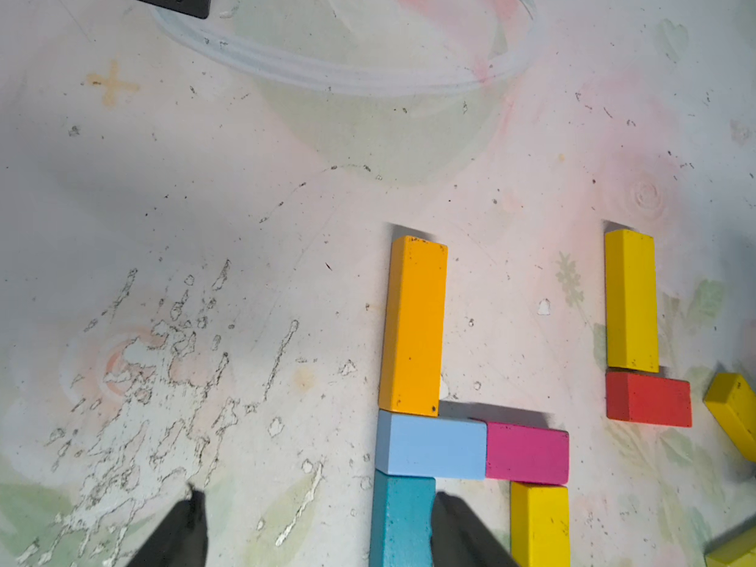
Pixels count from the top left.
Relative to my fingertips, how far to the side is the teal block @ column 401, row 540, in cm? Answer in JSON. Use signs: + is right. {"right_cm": 4.0}
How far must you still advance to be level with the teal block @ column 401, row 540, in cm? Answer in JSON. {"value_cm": 6.2}
